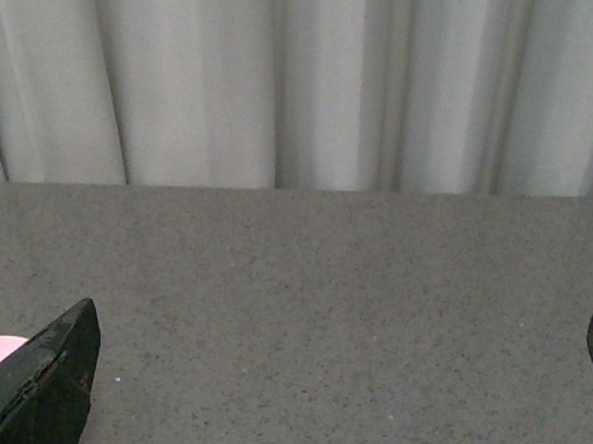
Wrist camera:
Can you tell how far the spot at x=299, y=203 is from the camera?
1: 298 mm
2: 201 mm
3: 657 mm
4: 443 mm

3

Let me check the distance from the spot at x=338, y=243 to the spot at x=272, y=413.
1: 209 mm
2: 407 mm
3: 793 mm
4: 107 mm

1

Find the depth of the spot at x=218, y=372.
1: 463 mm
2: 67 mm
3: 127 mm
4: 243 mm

1

